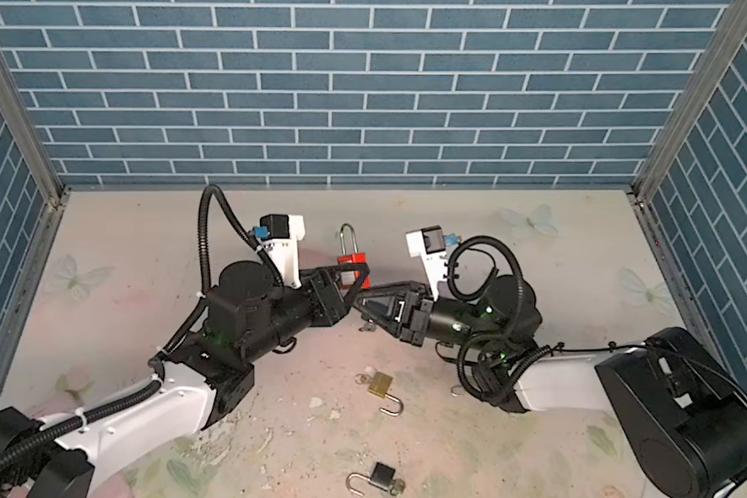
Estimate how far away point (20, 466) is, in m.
0.49
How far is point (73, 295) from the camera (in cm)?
108.2
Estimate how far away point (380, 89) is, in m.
1.09
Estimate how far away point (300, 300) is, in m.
0.74
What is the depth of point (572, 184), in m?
1.27
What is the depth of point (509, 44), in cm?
102.8
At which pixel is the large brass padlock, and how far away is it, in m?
(380, 381), 0.961 m
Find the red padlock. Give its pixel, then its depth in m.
(355, 259), 0.794 m
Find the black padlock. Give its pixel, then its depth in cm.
(385, 477), 86.8 cm
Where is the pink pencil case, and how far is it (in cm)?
(115, 494), 82.9 cm
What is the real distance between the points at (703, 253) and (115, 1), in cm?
108.1
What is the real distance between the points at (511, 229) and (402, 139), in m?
0.27
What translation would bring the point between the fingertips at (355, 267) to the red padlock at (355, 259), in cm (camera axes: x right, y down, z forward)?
-0.1, -1.2, -2.2
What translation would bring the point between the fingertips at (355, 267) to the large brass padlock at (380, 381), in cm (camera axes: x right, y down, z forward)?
4.5, 18.1, 14.5
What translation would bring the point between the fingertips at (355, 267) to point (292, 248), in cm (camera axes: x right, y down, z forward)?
-7.9, -2.6, -7.0
